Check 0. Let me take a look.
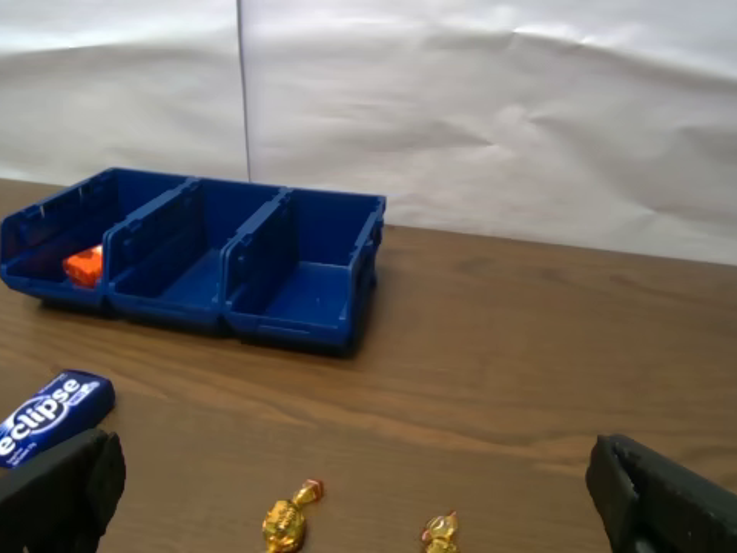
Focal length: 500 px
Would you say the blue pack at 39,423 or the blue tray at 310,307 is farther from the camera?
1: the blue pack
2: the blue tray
2
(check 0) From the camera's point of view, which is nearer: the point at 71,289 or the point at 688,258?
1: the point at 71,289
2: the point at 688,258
1
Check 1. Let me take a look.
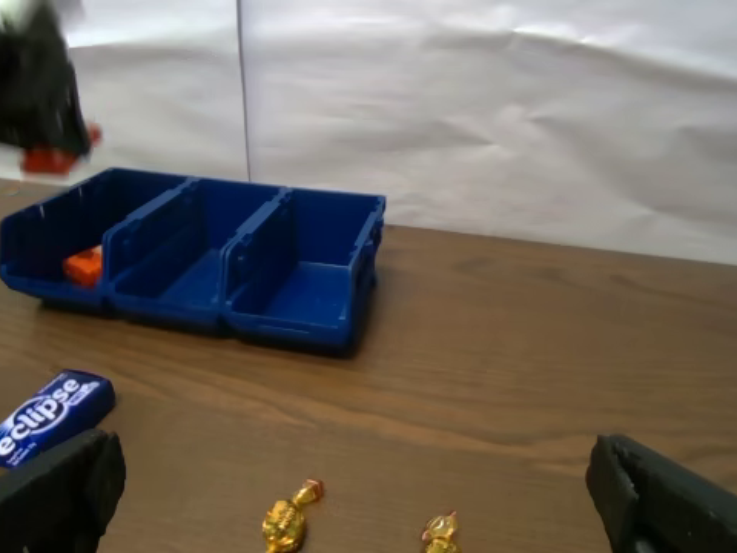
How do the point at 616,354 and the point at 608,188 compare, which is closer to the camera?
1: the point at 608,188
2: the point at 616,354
2
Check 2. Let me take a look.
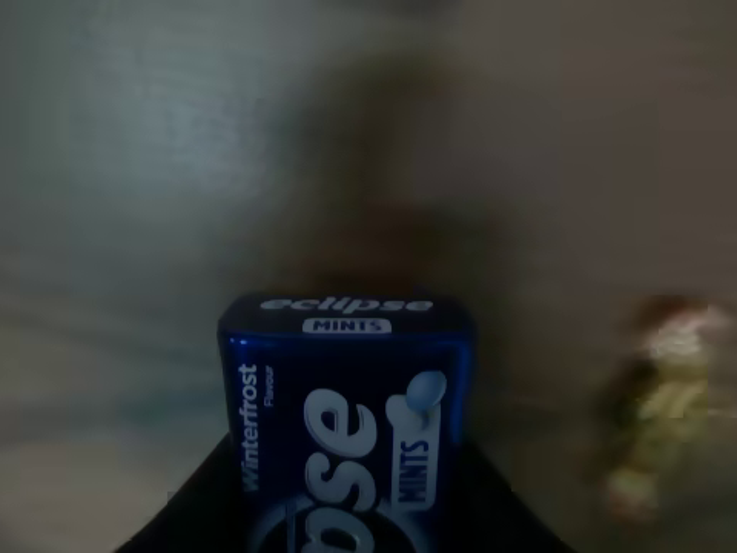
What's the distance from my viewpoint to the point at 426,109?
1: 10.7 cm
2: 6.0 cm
1
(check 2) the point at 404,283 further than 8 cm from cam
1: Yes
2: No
1
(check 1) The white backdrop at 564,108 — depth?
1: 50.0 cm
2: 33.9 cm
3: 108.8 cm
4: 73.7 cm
1
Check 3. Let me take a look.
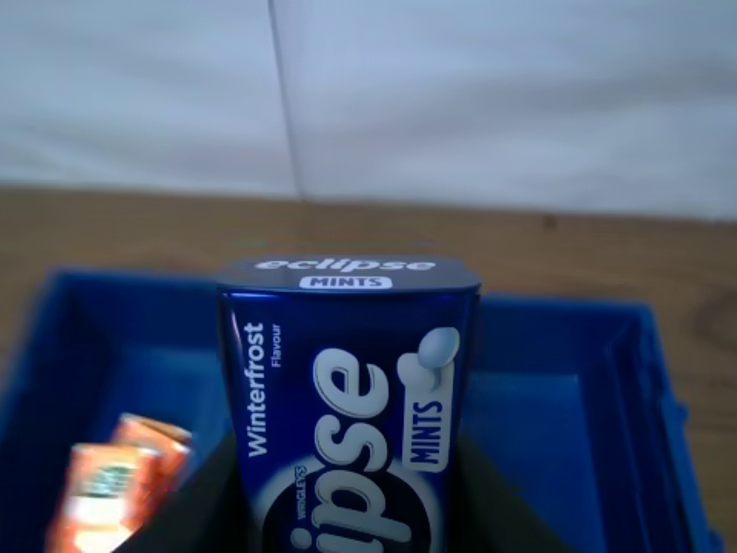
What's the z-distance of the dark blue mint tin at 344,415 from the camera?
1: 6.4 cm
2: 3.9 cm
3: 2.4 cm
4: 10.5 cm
1
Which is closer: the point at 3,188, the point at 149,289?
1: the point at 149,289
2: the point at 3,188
1
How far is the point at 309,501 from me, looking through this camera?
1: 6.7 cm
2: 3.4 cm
1
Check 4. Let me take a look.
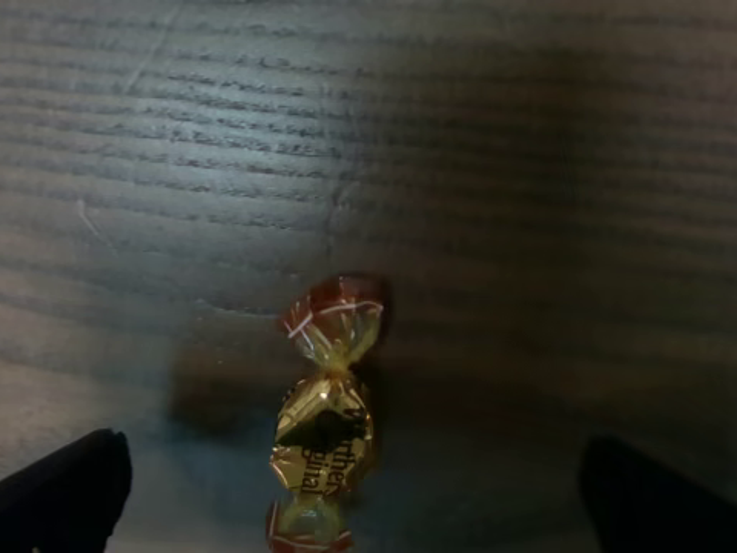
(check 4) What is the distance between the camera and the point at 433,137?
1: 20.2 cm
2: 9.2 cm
2
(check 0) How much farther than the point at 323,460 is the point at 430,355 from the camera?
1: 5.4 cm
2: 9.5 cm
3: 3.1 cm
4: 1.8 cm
2
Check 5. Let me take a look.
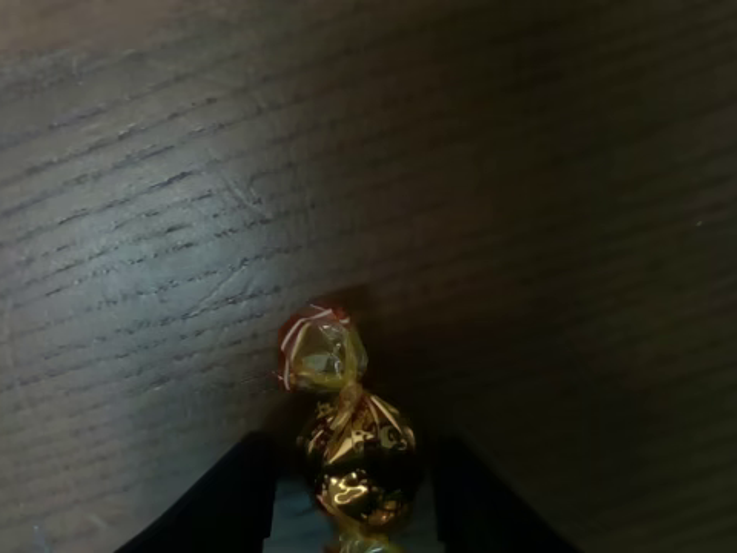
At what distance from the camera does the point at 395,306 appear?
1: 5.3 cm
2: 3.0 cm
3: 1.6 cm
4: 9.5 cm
4
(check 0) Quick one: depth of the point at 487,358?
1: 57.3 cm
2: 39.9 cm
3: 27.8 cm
2
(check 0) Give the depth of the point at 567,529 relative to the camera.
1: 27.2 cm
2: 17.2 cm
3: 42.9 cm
1
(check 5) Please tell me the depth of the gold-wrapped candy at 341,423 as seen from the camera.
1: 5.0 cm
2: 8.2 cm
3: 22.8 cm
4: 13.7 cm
2
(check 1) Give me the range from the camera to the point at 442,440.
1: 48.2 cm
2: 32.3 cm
2
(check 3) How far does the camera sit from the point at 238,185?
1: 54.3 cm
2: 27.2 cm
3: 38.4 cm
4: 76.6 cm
3
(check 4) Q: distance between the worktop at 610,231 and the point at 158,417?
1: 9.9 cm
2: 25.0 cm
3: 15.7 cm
1
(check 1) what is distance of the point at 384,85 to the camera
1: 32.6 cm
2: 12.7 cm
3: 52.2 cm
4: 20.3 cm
3
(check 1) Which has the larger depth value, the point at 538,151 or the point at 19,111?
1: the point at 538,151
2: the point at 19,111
1
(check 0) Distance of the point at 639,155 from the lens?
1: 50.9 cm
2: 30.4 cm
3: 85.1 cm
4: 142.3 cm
1
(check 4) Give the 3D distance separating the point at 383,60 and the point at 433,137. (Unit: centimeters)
1.6 cm
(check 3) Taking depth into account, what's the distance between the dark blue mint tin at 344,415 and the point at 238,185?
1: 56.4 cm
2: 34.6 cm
2
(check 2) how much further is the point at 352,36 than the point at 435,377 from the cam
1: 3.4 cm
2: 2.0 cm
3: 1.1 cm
1
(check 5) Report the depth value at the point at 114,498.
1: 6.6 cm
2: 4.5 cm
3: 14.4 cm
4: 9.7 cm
4
